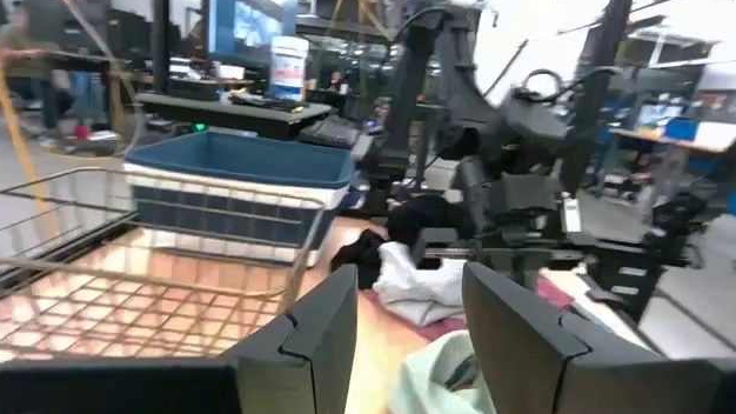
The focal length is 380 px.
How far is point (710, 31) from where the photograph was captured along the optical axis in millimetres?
4175

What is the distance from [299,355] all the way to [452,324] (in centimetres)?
39.9

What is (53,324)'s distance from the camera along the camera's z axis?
1.178ft

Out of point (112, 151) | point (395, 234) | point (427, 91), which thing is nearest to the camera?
point (395, 234)

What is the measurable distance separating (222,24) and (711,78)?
5395 mm

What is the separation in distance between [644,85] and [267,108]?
5162 mm

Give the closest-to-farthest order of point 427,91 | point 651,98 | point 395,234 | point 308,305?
point 308,305 → point 395,234 → point 427,91 → point 651,98

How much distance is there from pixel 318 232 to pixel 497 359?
0.433m

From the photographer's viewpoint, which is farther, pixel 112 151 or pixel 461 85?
pixel 112 151

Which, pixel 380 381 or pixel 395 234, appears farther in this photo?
pixel 395 234

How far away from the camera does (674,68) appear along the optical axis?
4.401 metres

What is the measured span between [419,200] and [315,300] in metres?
0.491

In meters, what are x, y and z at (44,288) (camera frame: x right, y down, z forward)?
(-0.347, 0.088, 0.407)

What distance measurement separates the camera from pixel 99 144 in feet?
12.617

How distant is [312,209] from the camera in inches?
18.66

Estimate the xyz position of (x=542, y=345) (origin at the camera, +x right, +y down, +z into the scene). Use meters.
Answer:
(0.030, 0.024, 0.065)

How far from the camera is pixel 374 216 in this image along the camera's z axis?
75.8 centimetres

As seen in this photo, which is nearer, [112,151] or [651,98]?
[112,151]

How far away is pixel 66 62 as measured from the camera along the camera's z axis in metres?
3.712

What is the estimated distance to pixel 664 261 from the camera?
74.7 centimetres

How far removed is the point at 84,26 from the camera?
12.086 ft

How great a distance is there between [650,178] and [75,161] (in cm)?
619.3

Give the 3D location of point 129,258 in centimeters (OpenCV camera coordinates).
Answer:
(-30.9, 6.7, 49.4)
